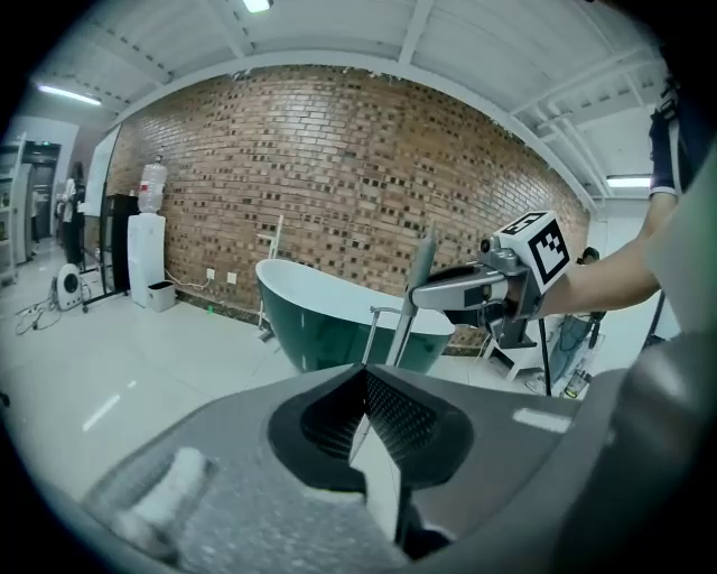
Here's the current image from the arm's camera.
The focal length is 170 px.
Is the handle at (x=406, y=326) nearer to the point the photo was taken from than the point at (x=468, y=247)? Format: JSON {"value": true}
Is the point at (x=509, y=315) nearer to the point the photo was taken from than the point at (x=437, y=166)? Format: JSON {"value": true}
Please tell me the depth of the point at (x=328, y=127) as seen from the camera. (Unit: cm) Format: JSON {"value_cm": 103.9}
Depth estimate for the point at (x=290, y=275), please. (Unit: cm) Format: JSON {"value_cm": 111.5}
From the camera, how far is the point at (x=234, y=351) in cm? Format: JSON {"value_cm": 100.8}
